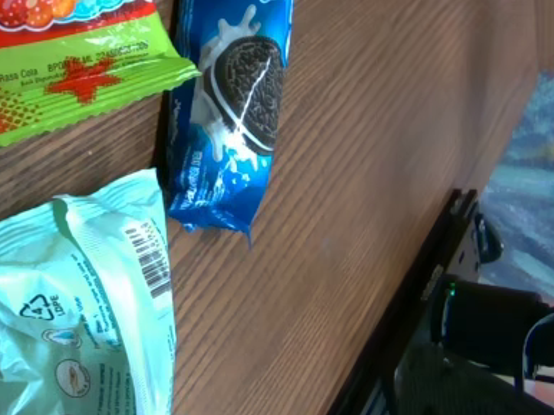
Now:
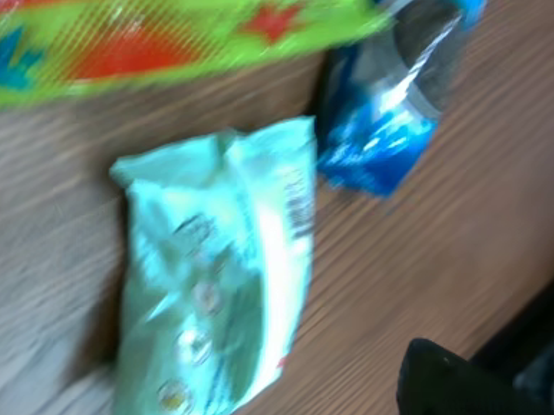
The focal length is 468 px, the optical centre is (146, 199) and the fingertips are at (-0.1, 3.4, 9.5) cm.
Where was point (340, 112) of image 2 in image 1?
[183, 157]
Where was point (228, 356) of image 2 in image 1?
out of view
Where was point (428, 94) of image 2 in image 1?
[257, 131]
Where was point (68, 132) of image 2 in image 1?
out of view
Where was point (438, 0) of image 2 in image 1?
[253, 42]
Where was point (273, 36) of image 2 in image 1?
[87, 94]
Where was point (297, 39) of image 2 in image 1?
[113, 94]
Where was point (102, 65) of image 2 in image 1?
out of view
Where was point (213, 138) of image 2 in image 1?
[48, 205]
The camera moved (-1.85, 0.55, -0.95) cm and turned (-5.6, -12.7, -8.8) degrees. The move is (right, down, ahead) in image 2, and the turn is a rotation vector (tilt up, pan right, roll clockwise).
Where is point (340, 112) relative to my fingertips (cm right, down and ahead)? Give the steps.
In image 1: (183, 157)
Lens distortion: small
Corrected for the turn = (183, 157) rotated by (5.6, 12.7, 8.8) degrees = (302, 122)
Parallax in x = 302 - 340 = -38 px
Pixels from centre = 302 - 146 = 156 px
Depth = (focal length * move right - pixels from centre * move ahead) / parallax = (468 * (-1.85) - 156 * (-0.95)) / (-38) = (-865.8 - (-148.2)) / (-38) = -717.6 / (-38) = 18.9 cm
Right of the camera = (x - centre x) * depth / focal length = (340 - 146) * 18.9 / 468 = 7.8 cm
Down from the camera = (y - centre y) * depth / focal length = (112 - 199) * 18.9 / 468 = -3.5 cm
From the fingertips = (right, down, depth) - fingertips = (7.8, -3.5, 18.9) - (-0.1, 3.4, 9.5) = (7.9, -6.9, 9.4) cm
Between the fingers? no
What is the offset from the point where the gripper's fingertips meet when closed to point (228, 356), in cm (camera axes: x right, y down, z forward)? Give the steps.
In image 1: out of view, so can't triangulate
Depth ~ 16.0 cm
Right of the camera = (x - centre x) * depth / focal length = (228 - 146) * 16.0 / 468 = 2.8 cm
Down from the camera = (y - centre y) * depth / focal length = (356 - 199) * 16.0 / 468 = 5.4 cm
From the fingertips = (right, down, depth) - fingertips = (2.8, 5.4, 16.0) - (-0.1, 3.4, 9.5) = (2.9, 2.0, 6.5) cm
Between the fingers? no
